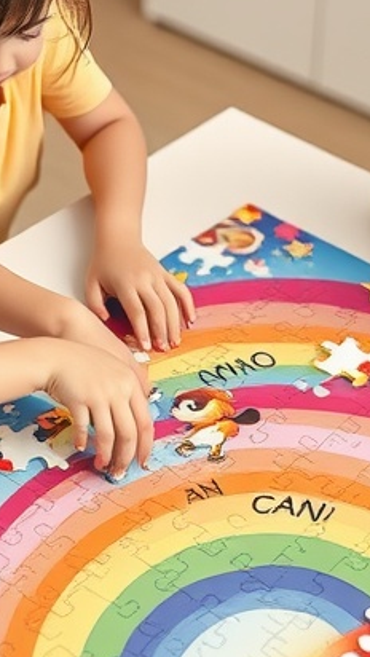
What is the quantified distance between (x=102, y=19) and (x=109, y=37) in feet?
0.21

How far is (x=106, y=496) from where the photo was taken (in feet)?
3.95

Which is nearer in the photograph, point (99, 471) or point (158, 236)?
point (99, 471)

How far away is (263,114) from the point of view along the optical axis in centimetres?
287

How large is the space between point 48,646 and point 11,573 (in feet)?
0.23

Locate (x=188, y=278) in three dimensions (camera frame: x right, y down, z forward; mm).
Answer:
(3, -44, 1423)

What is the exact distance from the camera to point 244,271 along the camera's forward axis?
1.43m

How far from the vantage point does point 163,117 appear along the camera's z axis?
9.34ft

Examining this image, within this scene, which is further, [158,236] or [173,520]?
[158,236]

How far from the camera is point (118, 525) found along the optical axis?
3.87 ft

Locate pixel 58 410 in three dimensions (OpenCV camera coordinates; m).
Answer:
(-0.10, 0.06, 1.28)

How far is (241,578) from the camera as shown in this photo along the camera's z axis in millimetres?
1141

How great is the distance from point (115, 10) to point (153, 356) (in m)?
1.92

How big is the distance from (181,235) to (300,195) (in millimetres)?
134

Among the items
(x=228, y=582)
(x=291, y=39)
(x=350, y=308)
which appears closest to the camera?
(x=228, y=582)

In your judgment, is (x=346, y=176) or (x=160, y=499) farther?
(x=346, y=176)

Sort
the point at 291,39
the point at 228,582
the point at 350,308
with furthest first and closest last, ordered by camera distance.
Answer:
the point at 291,39 > the point at 350,308 > the point at 228,582

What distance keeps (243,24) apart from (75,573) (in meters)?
1.96

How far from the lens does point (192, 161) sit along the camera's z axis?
158 cm

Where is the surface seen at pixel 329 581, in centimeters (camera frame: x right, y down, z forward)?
(10, 18, 114)

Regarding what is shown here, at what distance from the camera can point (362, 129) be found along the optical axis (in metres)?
2.84

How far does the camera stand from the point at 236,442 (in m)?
1.26

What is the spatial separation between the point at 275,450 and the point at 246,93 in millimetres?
1758
